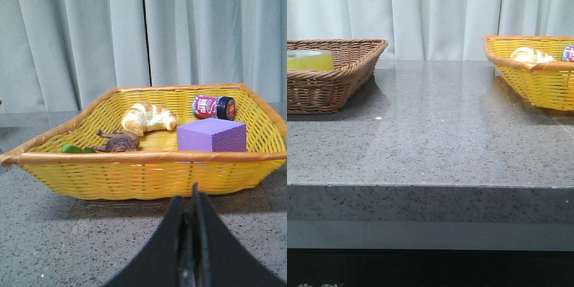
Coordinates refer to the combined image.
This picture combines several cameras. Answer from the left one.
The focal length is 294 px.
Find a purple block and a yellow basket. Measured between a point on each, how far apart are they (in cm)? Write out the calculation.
Purple block: pixel (211, 135), depth ≈ 30.7 cm
Yellow basket: pixel (157, 170), depth ≈ 27.9 cm
Offset across the image ≈ 6.4 cm
Depth offset = 30.7 − 27.9 = 2.8 cm
Distance = √(offset across the image² + depth offset²) = √(6.4² + 2.8²) = 7.0 cm
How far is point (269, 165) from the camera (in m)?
0.28
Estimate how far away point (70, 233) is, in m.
0.29
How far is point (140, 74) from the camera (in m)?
0.75
